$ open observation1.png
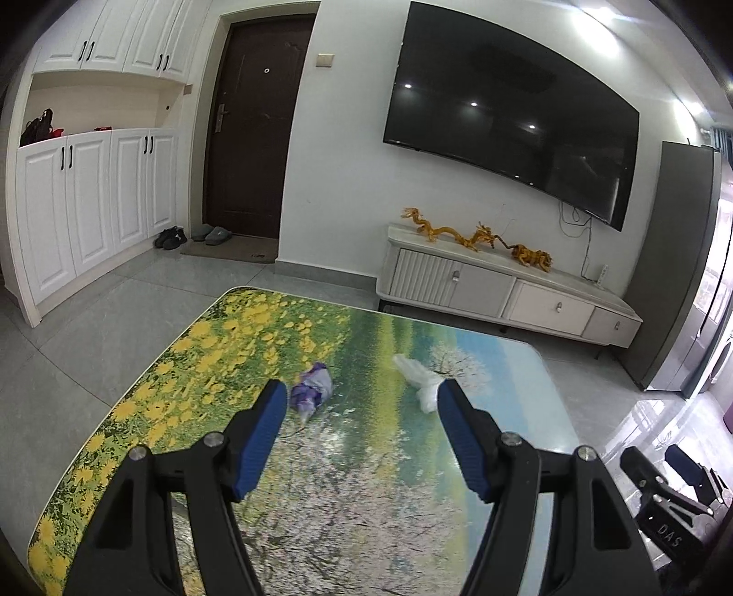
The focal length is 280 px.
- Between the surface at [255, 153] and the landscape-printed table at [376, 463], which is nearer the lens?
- The landscape-printed table at [376, 463]
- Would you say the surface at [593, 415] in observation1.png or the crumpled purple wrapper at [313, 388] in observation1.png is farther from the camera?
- The surface at [593, 415] in observation1.png
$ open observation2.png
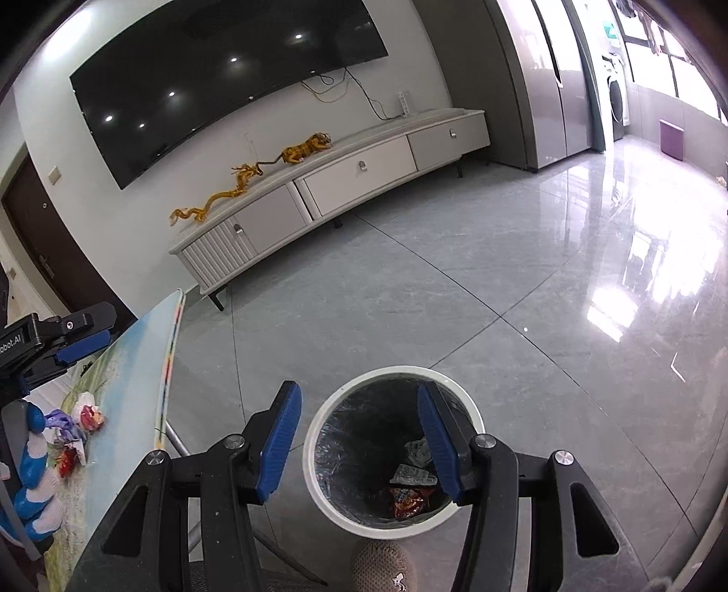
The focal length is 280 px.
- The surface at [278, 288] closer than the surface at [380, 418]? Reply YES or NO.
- NO
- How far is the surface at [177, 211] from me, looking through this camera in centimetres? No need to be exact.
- 106 cm
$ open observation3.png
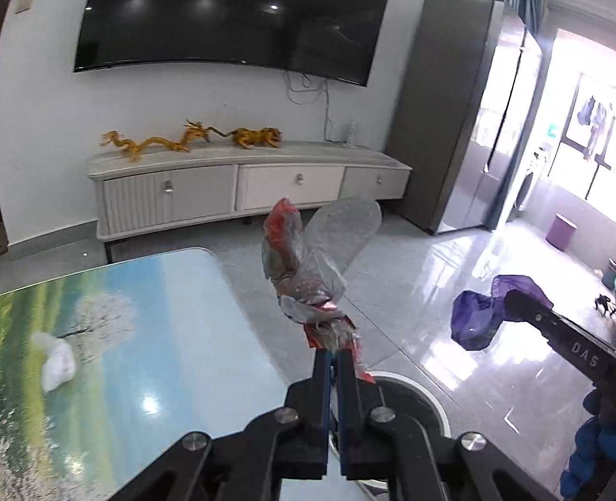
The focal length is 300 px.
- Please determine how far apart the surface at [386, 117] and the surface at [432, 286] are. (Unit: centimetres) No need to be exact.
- 127 cm
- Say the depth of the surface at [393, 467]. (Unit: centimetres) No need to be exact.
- 6 cm
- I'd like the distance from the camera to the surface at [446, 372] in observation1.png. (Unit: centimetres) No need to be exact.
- 38 cm
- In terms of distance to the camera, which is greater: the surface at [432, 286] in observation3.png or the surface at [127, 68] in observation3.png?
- The surface at [432, 286] in observation3.png
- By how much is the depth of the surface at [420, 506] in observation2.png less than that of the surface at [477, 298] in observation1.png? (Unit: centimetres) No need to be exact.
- 87 cm
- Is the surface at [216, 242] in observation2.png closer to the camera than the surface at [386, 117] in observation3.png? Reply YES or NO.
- YES
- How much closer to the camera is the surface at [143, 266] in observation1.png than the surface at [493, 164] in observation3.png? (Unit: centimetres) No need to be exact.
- 34 cm
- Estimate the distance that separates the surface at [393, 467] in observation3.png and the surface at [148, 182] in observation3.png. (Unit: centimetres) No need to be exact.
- 121 cm
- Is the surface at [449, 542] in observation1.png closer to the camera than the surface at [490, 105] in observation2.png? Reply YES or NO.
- YES
